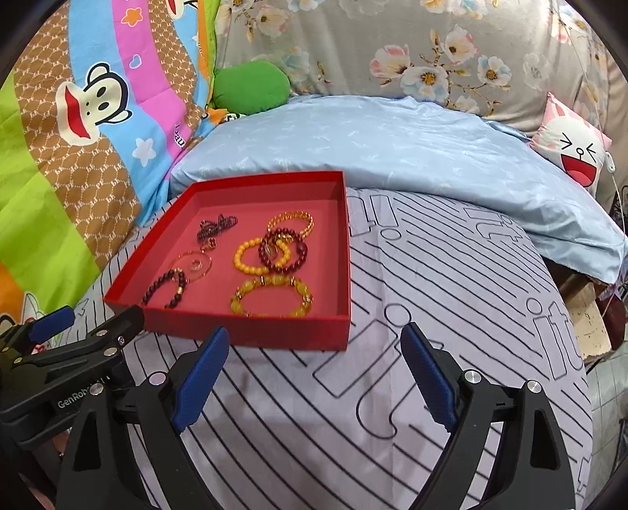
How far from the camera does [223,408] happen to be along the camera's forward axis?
154 mm

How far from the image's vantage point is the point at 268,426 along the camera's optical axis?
146 millimetres

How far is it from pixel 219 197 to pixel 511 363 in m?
0.43

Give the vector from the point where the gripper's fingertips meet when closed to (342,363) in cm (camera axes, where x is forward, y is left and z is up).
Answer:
(5.0, -2.1, -4.1)

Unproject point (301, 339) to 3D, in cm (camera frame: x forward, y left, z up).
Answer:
(17.3, 1.0, -5.6)

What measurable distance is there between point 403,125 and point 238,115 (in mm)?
606

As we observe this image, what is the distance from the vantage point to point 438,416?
0.06 metres

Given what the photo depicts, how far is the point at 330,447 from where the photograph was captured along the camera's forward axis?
13.3 cm

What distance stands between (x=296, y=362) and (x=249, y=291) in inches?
3.49

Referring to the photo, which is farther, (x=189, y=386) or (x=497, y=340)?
(x=497, y=340)

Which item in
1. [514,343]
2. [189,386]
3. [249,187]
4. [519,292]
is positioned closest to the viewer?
[189,386]

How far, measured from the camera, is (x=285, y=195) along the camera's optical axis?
348mm

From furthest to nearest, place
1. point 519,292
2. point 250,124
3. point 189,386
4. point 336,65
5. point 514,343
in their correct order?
point 336,65
point 250,124
point 519,292
point 514,343
point 189,386

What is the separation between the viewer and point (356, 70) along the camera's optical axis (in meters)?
0.79

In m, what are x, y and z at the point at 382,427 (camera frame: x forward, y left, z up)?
(0.140, -0.048, -0.115)

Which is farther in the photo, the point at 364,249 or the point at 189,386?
the point at 364,249

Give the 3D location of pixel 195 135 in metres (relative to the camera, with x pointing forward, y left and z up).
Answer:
(0.557, 0.337, 0.363)

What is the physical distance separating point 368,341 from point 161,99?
64.6cm

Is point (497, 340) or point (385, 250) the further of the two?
point (385, 250)

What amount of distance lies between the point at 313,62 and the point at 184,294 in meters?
1.07

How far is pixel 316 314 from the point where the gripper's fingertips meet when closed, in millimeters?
83

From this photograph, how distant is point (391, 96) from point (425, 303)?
1.04 metres

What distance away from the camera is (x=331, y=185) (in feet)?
1.10

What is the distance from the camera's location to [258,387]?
0.17 m

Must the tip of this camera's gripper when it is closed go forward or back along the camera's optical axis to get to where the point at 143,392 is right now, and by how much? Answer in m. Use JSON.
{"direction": "back", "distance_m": 0.071}

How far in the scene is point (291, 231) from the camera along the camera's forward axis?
28.4 cm

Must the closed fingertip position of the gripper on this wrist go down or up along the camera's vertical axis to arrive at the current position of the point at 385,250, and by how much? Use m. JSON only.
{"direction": "up", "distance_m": 0.052}
